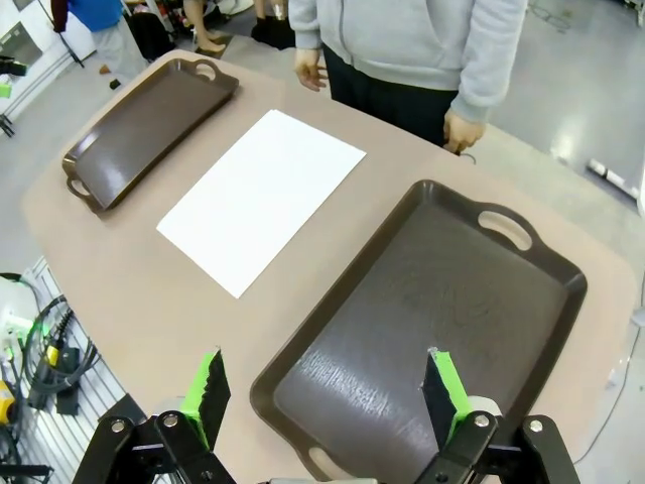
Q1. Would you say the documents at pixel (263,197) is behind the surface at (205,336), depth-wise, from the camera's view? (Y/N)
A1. Y

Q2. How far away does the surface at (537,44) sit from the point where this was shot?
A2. approximately 77.9 inches

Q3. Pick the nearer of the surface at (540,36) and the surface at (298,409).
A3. the surface at (298,409)

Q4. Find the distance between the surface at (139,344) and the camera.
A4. approximately 18.9 inches

